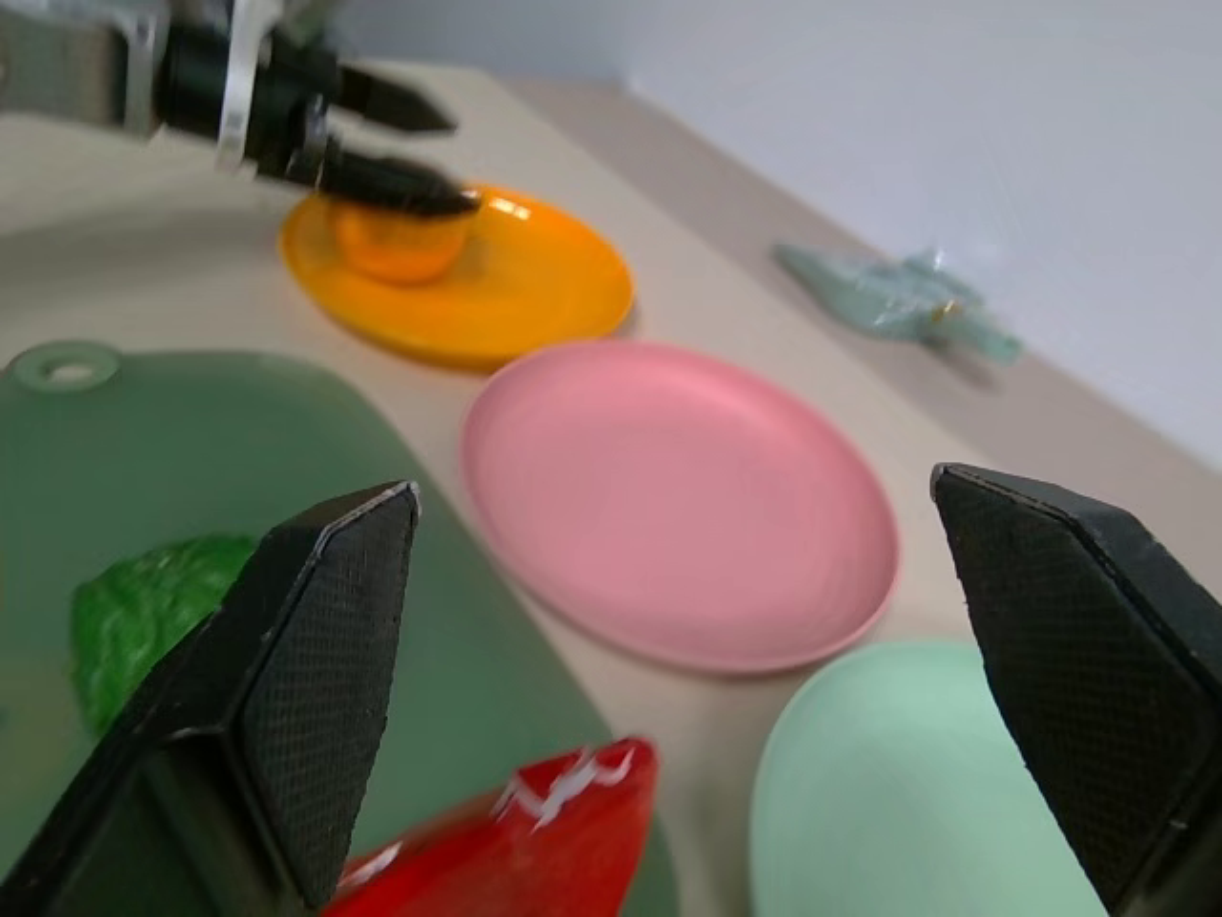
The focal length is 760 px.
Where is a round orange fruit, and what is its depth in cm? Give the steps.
Location: (400, 239)
Endpoints: (335, 240), (461, 252)
Apparent span = sqrt((461 - 335)^2 + (252 - 240)^2) = 127 px
Actual span: about 6.9 cm
Distance from the camera = focal length * actual span / apparent span = 760 * 6.9 / 127 = 41.3 cm
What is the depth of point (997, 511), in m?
0.085
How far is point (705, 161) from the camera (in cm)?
74.6
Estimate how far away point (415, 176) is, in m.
0.378
